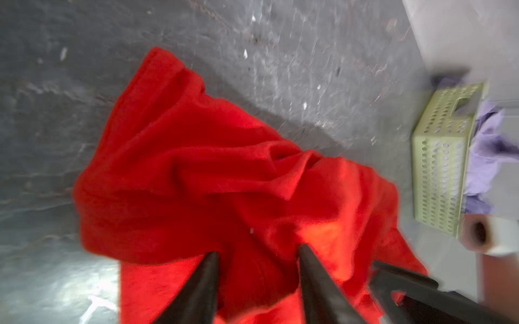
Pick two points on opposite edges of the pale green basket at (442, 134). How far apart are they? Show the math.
True size ≈ 33.0 cm
Opposite edges: (427, 225), (453, 88)
Size in the image = √((453 - 427)² + (225 - 88)²) = 139 px
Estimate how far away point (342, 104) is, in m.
0.217
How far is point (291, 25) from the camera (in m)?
0.156
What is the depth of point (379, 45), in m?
0.260
